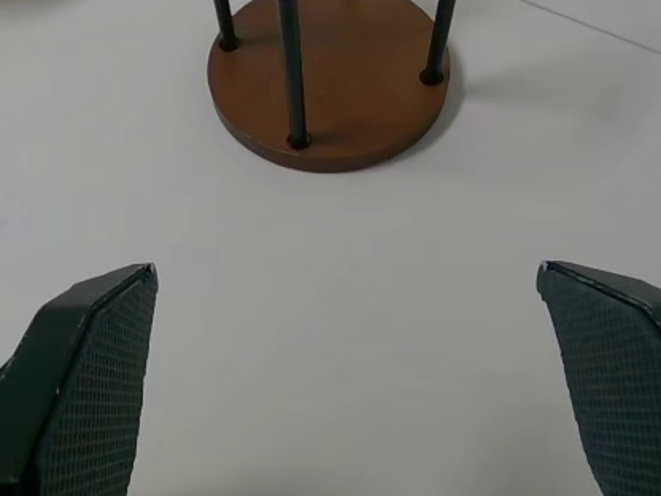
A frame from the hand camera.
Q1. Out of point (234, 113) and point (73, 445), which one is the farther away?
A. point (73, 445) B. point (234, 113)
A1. B

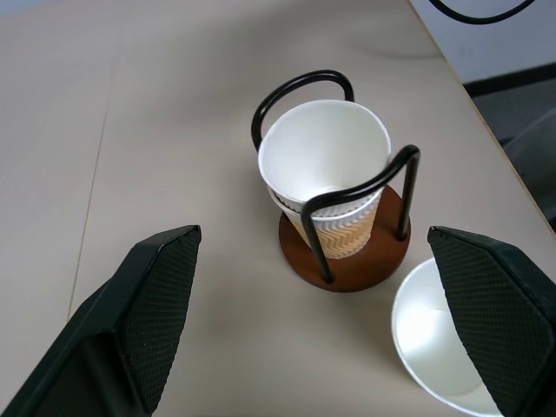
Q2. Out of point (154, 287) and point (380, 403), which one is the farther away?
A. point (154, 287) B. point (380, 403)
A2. B

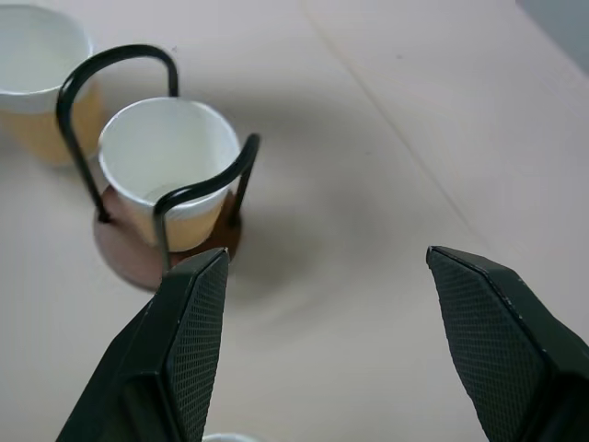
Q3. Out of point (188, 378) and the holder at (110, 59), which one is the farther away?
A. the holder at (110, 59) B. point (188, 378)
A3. A

